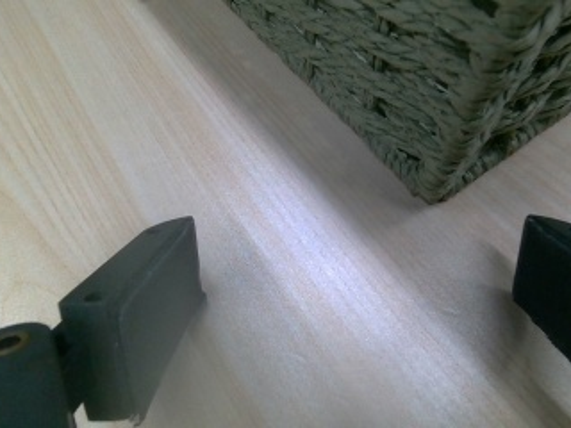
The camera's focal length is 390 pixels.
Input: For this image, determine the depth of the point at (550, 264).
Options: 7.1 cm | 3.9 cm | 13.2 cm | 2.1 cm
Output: 7.1 cm
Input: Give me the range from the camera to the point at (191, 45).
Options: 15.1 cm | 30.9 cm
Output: 15.1 cm
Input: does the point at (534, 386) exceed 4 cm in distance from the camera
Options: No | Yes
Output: Yes
